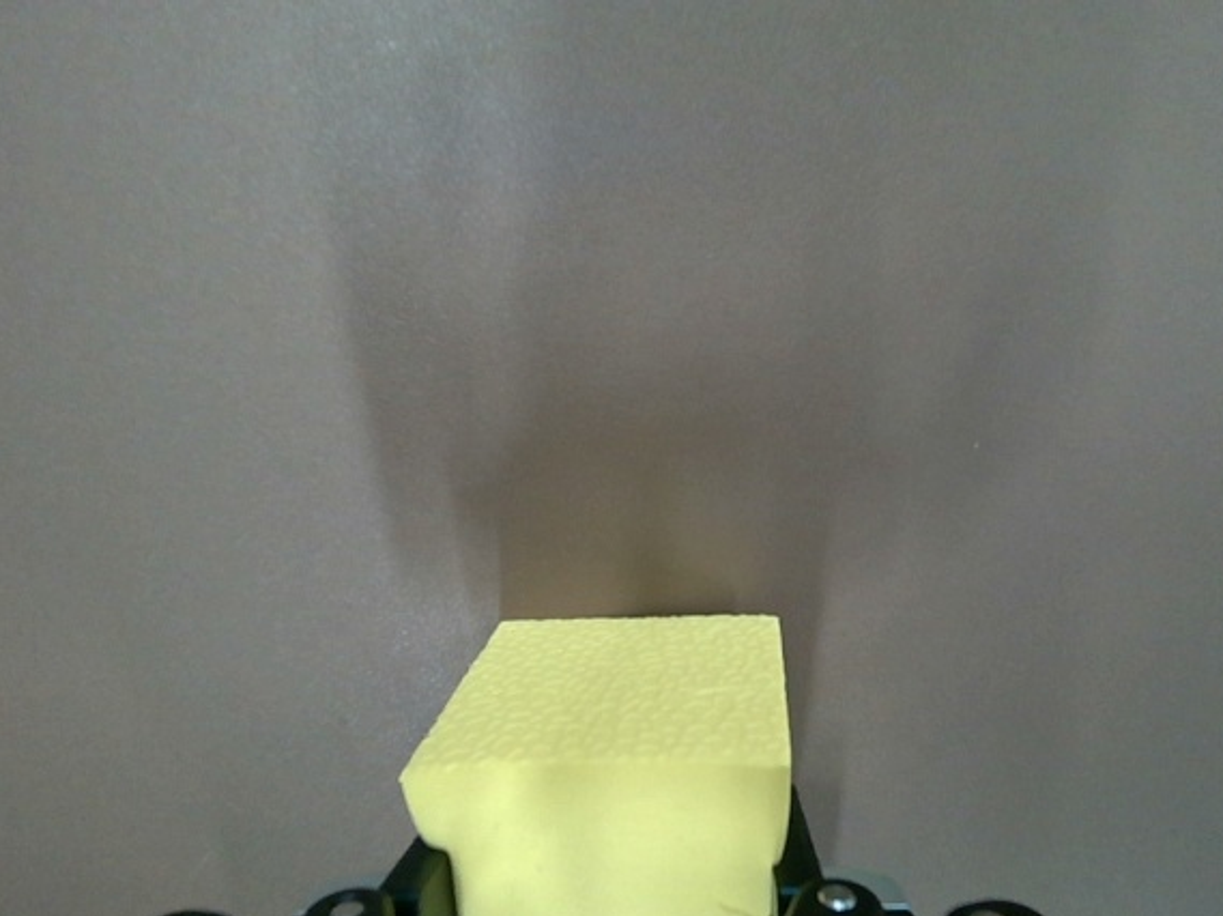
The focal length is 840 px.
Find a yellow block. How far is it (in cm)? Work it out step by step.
Pixel: (596, 779)
Edge pixels: (415, 823), (785, 823)
Size in pixels = 785 − 415 = 370 px
True size ≈ 5.4 cm
Depth = focal length × true size ÷ size in pixels = 840 × 5.4 ÷ 370 = 12.3 cm
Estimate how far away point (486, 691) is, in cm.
14.3
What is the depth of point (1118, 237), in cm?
16.1
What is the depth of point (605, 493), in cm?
17.1
